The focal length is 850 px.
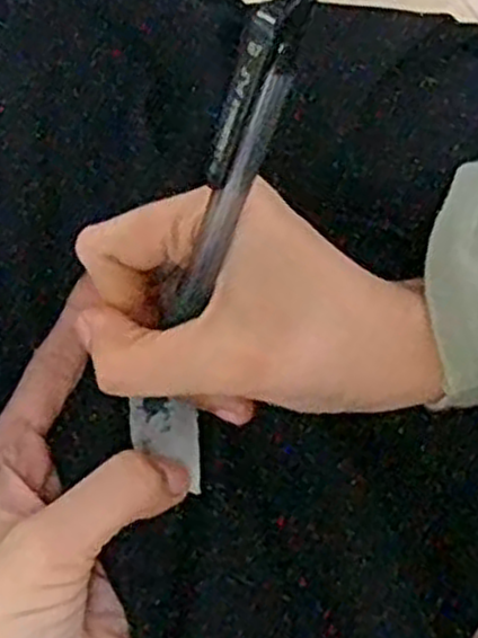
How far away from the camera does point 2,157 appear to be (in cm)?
33.3

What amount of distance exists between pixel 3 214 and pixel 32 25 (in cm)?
8.5

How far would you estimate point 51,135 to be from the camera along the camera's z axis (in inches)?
13.25

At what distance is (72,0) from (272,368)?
0.195 metres

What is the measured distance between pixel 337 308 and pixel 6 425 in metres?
0.108

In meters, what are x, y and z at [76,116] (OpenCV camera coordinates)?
(-0.067, -0.083, 0.340)

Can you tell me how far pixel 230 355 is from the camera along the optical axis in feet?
0.795

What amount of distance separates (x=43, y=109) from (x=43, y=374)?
123mm

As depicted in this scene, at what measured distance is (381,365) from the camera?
0.257m

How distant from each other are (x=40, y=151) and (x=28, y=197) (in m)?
0.020

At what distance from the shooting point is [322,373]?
25.2 cm

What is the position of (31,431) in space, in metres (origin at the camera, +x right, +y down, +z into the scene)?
(-0.065, 0.035, 0.267)

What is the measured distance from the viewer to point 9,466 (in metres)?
0.259

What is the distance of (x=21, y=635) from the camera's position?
0.218 meters

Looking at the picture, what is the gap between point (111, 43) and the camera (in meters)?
0.343

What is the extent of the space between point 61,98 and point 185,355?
153 mm

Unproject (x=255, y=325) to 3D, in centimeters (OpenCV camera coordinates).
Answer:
(0.4, 0.1, 24.4)

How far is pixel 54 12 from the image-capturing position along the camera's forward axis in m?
0.344
